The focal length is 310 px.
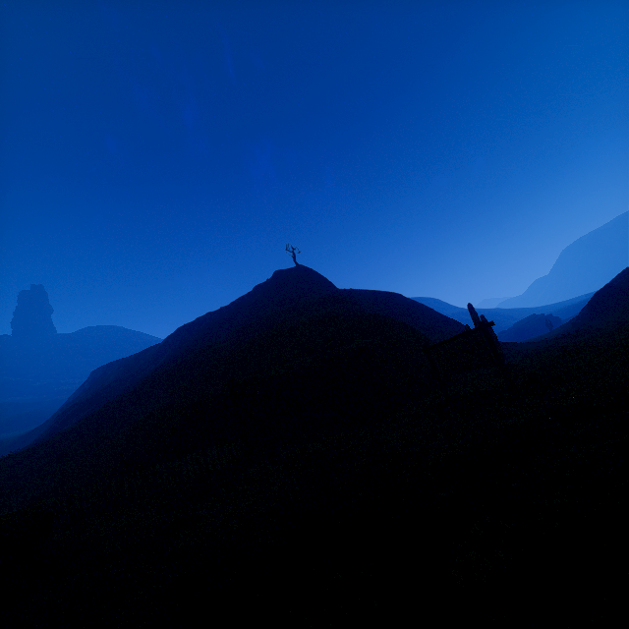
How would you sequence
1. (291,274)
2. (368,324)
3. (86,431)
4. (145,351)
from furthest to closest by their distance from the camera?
(145,351)
(291,274)
(86,431)
(368,324)

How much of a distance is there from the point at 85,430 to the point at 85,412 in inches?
637

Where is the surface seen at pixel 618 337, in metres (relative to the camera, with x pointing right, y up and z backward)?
(14.18, -1.08, -14.66)

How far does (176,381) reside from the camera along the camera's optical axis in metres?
25.0

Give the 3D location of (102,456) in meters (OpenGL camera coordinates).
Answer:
(-11.16, -7.49, -16.58)

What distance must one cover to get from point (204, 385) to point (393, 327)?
13124 millimetres

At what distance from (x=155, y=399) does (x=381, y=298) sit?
2646 cm

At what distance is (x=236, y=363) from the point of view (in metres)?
21.8

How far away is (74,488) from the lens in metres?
14.8

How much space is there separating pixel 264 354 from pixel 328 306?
10505mm

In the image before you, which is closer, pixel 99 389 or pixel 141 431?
pixel 141 431

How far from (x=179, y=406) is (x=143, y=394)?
1193 cm

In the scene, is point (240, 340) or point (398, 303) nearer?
point (240, 340)

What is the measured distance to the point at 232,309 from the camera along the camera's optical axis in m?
44.7

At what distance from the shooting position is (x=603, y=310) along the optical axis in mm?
31906

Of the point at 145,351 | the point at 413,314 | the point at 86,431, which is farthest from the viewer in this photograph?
the point at 145,351

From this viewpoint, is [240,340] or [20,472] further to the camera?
[240,340]

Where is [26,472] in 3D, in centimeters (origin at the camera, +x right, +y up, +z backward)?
(-1879, -1027, -2048)

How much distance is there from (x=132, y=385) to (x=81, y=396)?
95.1 feet

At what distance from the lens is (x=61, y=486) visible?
52.3 feet

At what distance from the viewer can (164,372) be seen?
2767 cm

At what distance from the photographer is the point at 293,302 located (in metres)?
38.8

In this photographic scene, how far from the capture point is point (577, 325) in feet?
116
